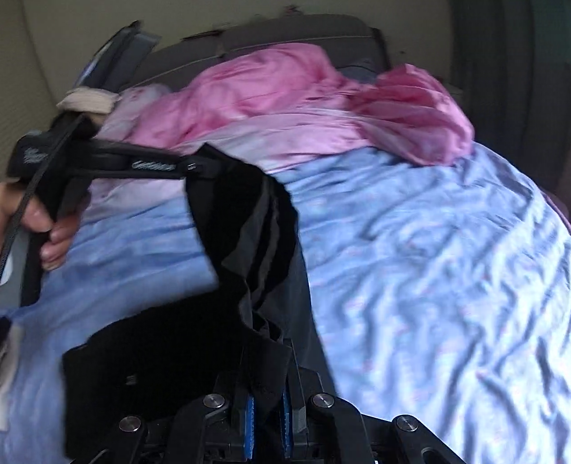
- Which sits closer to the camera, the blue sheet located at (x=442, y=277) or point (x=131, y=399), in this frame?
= point (x=131, y=399)
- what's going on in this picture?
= a piece of black fabric is being held up between two grippers over a bed with a rumpled blue sheet and a pink blanket bunched up near the headboard.
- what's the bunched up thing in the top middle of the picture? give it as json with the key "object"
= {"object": "pink blanket"}
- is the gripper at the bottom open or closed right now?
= closed, pinching some fabric
